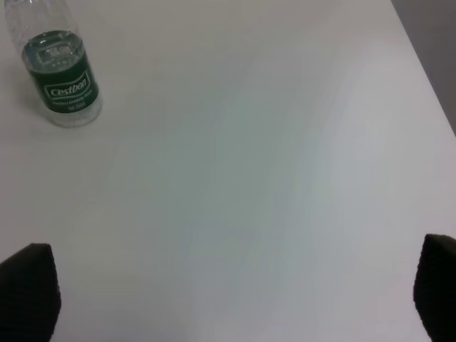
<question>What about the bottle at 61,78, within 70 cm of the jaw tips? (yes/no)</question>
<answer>yes</answer>
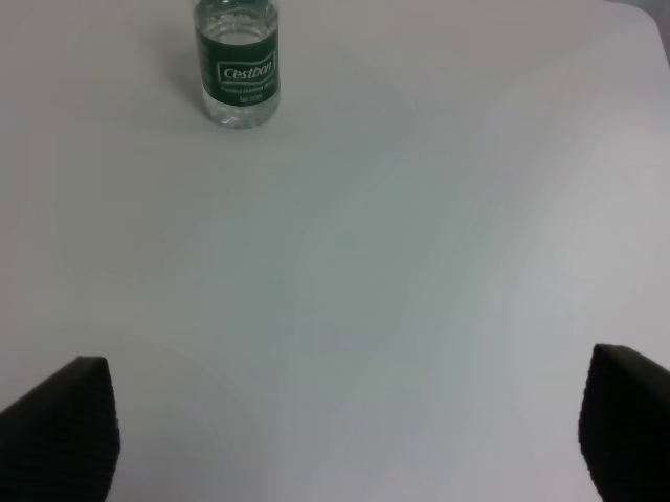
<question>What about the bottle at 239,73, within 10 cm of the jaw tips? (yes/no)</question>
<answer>no</answer>
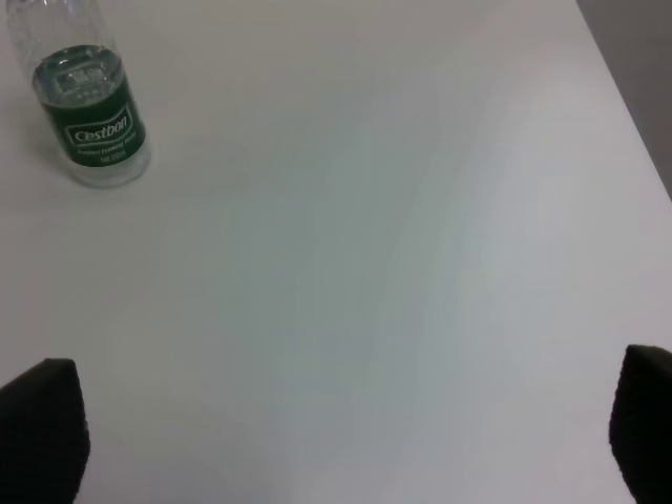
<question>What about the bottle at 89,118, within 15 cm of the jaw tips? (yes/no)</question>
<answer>no</answer>
